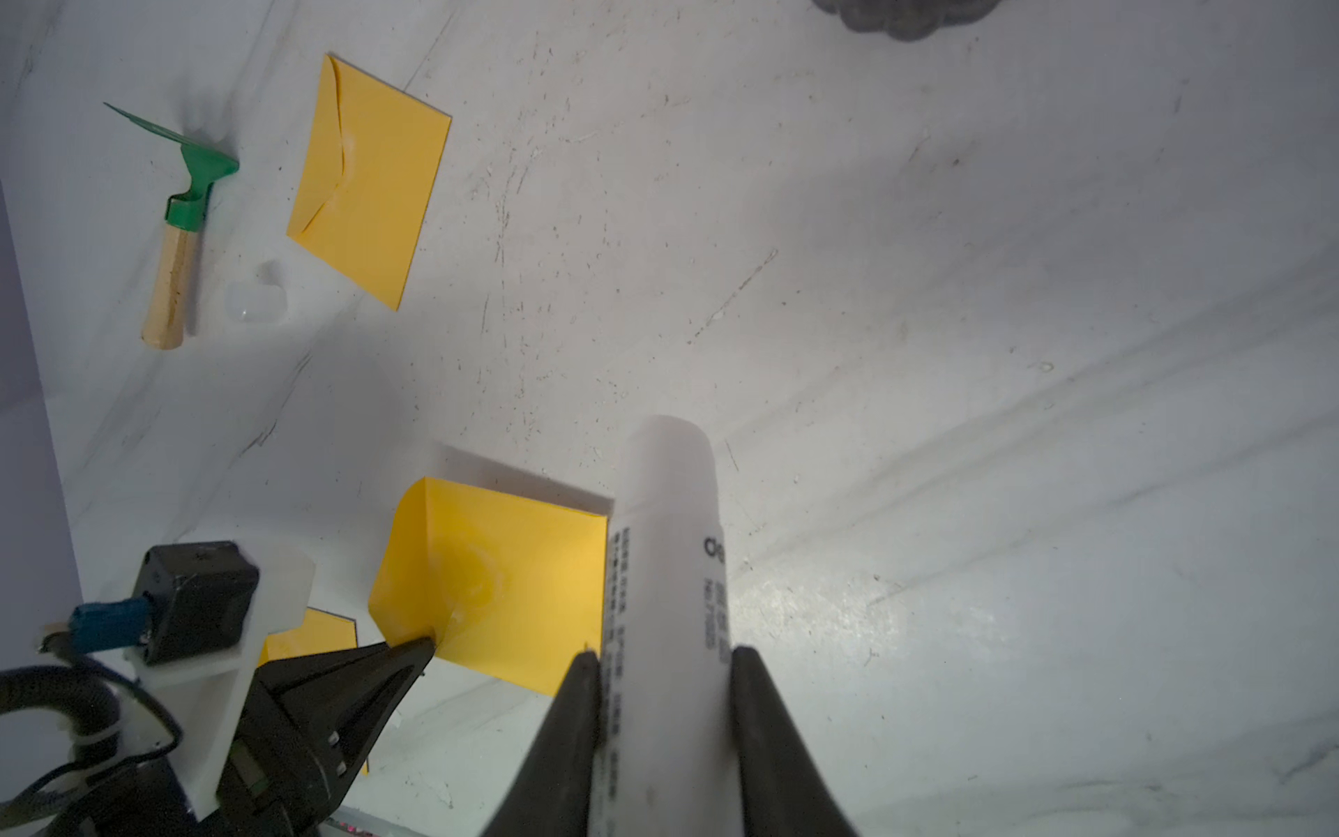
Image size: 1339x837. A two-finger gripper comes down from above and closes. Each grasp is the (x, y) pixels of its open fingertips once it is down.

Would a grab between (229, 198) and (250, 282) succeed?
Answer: No

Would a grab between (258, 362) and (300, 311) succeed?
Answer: No

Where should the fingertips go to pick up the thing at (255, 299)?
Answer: [[265, 267], [268, 339]]

